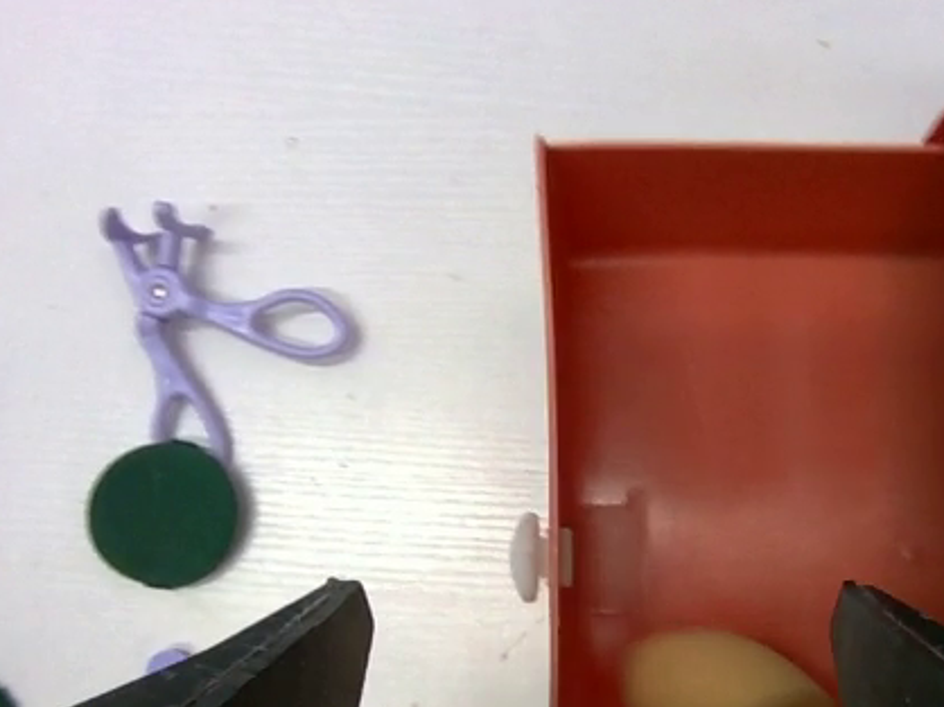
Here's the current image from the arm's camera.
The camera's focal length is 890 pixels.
Turning the picture 90 degrees clockwise into portrait, which half would hold the dark green disc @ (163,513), the top or bottom? Format: JSON
Answer: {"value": "top"}
Should a person facing the camera turn left to look at the dark green disc? Format: JSON
Answer: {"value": "no"}
